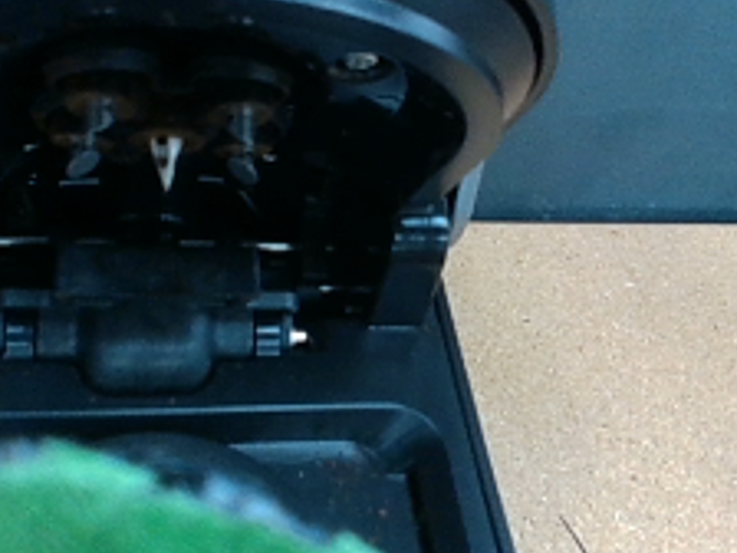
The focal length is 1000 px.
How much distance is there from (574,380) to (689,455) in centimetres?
6.9

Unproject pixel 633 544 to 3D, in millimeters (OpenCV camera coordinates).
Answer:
(128, 129, 496)

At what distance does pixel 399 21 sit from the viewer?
0.352ft

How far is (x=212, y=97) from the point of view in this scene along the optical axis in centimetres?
13.1

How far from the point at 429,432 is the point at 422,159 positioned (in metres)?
0.055

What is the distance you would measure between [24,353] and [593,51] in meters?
0.461

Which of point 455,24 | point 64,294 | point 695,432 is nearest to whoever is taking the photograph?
point 455,24

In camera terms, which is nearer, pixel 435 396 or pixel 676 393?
pixel 435 396

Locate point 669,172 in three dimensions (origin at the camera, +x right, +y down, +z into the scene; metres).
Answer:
(0.194, -0.067, 0.654)

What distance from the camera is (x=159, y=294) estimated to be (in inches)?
6.24

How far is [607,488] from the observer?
51.3cm

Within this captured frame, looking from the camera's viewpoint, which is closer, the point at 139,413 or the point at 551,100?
the point at 139,413

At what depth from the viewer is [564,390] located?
0.547m

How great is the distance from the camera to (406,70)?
128 millimetres

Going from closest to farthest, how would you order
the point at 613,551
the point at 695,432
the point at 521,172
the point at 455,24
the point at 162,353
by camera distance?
the point at 455,24 → the point at 162,353 → the point at 613,551 → the point at 695,432 → the point at 521,172

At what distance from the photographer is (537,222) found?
2.093ft

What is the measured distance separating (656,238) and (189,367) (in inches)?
20.26

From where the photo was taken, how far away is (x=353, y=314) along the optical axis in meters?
0.198

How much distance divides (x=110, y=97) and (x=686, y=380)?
1.636 ft

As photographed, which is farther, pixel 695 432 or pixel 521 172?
pixel 521 172

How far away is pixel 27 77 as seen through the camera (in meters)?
0.135

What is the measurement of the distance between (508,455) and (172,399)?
359 millimetres

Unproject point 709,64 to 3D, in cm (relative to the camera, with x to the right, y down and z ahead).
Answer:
(20.2, -12.6, 60.1)
